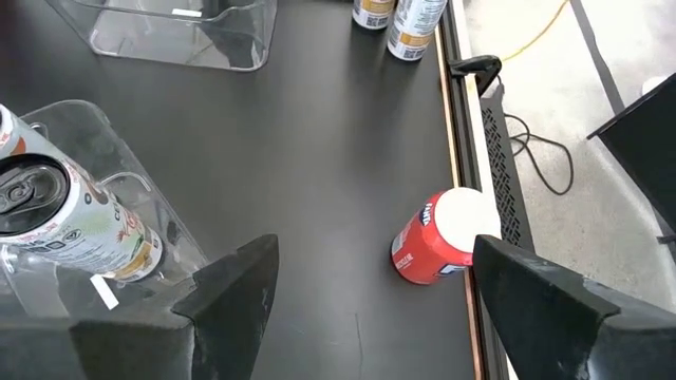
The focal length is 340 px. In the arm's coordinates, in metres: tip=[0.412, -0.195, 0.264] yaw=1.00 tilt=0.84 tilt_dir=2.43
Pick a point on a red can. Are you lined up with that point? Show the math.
Red can: at (433, 246)
Going straight down, the gripper lands at: (313, 328)
Error right in the image ≈ 0.086 m
Error up in the image ≈ 0.052 m
Image right, in the arm's axes = (cos(yaw), sin(yaw)) = (cos(1.00), sin(1.00)) = (0.540, 0.841)
Image up, in the arm's axes = (-sin(yaw), cos(yaw)) = (-0.841, 0.540)
Move = error right · image right + error up · image up = 0.086 · (0.540, 0.841) + 0.052 · (-0.841, 0.540) = (0.003, 0.100) m
Goal = tip + move = (0.412, -0.195) + (0.003, 0.100) = (0.415, -0.095) m
Distance to move = √(0.003² + 0.100²) = 0.100 m
Lined up (within 0.02 m)? 0.100 ≥ 0.02, so no
